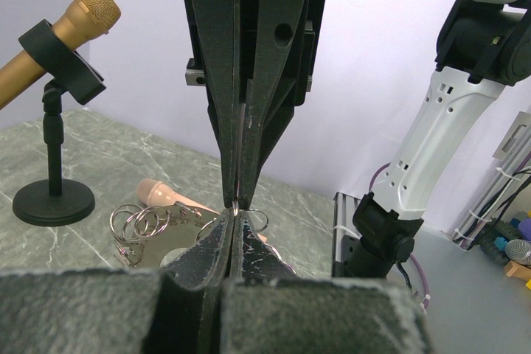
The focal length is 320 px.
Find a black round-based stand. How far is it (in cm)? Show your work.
Pixel: (54, 202)
Endpoints: (55, 225), (62, 43)
Apparent span = sqrt((62 - 55)^2 + (225 - 43)^2) = 182 px
Actual span ≈ 24.9 cm
Depth = focal length * actual span / apparent span = 320 * 24.9 / 182 = 43.8 cm
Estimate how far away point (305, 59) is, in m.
0.179
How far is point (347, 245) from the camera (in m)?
0.594
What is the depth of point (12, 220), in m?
0.448
